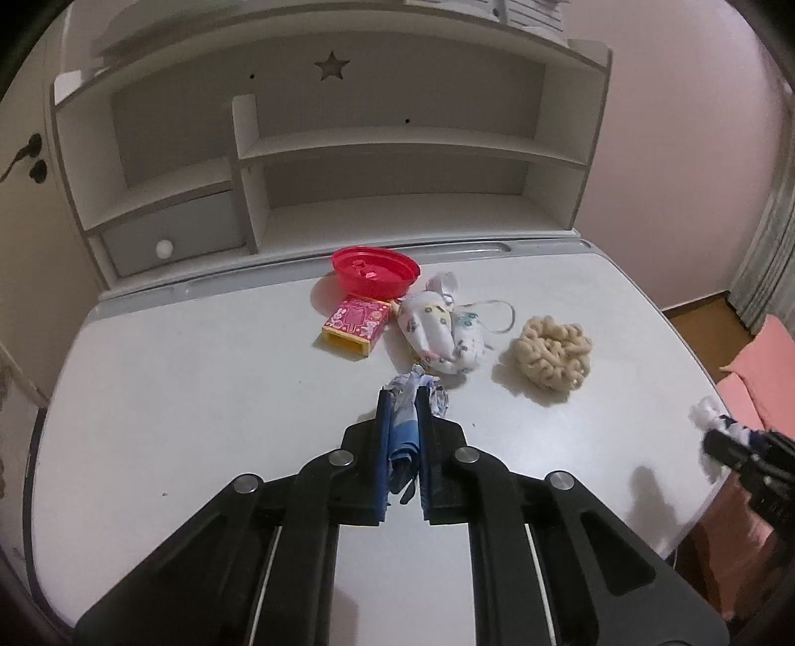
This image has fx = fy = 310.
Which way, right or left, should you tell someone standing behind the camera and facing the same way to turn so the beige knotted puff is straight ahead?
Right.
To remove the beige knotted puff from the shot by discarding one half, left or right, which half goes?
Right.
